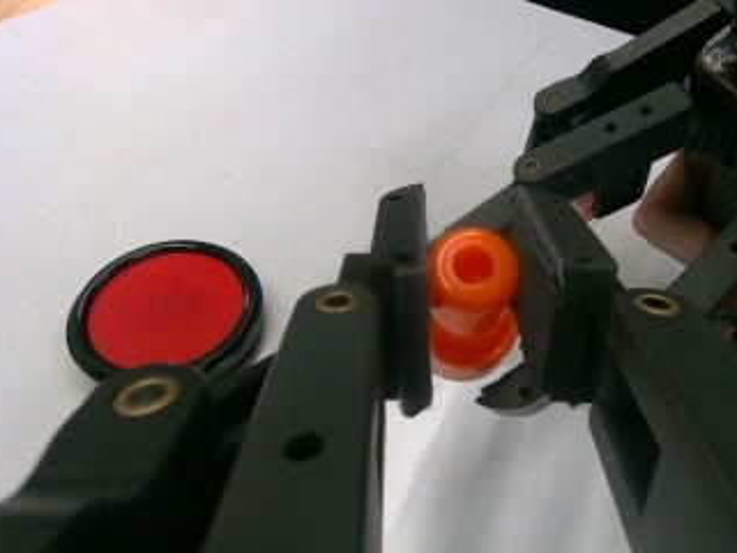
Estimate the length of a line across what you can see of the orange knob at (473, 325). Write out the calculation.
True span: about 3.5 cm
Edge pixels: (473, 229), (473, 379)
Span in the image = 379 - 229 = 150 px
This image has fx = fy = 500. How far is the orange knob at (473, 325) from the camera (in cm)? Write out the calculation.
Distance = focal length * true span / span in the image = 500 * 3.5 / 150 = 11.7 cm
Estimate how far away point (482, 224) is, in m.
0.14
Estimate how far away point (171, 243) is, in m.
0.21
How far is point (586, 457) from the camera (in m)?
0.19
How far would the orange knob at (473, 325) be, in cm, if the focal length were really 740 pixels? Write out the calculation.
Distance = focal length * true span / span in the image = 740 * 3.5 / 150 = 17.3 cm
